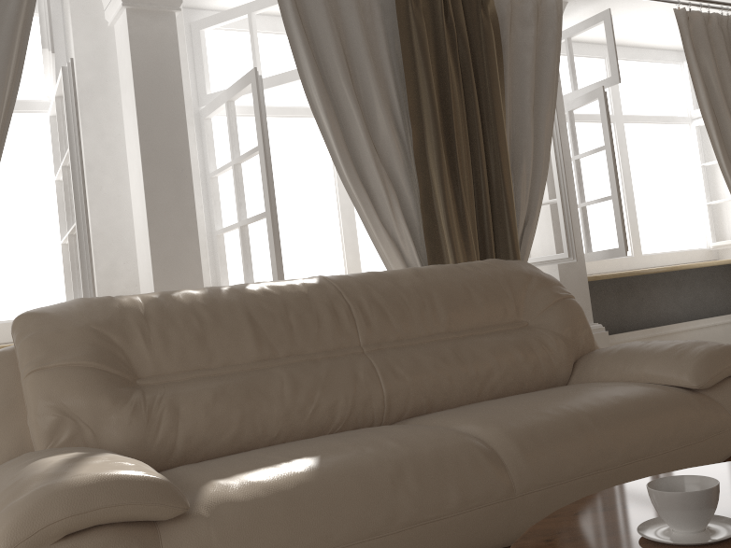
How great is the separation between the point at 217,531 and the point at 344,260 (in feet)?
9.07

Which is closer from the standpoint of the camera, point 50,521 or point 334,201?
point 50,521

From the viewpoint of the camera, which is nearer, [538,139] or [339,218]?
[538,139]

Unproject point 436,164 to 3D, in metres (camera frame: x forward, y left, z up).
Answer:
(3.40, -0.29, 0.45)

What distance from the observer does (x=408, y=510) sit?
1.72 meters

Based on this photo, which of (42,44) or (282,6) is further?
(282,6)

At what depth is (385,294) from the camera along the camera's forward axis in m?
2.54

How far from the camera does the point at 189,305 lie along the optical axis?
2.27 meters

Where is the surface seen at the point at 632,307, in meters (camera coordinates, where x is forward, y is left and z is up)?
(5.08, -1.65, -0.21)

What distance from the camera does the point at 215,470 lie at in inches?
70.5

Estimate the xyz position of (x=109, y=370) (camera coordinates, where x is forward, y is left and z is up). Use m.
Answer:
(2.05, 0.62, -0.23)

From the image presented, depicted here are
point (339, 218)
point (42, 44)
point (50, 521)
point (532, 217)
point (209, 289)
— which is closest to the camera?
point (50, 521)

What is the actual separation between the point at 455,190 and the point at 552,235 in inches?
41.7

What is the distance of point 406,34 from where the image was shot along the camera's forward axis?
346 centimetres

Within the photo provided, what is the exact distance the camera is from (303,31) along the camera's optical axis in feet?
10.8

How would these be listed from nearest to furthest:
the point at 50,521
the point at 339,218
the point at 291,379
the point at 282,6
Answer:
the point at 50,521 < the point at 291,379 < the point at 282,6 < the point at 339,218

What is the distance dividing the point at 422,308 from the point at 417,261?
904 millimetres

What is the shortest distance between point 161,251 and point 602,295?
110 inches

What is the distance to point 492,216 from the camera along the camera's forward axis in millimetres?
3634

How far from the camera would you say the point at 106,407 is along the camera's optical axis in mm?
1974

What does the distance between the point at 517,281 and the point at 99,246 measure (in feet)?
5.93

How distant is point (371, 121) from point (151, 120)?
89 cm

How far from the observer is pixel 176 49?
3.40 meters
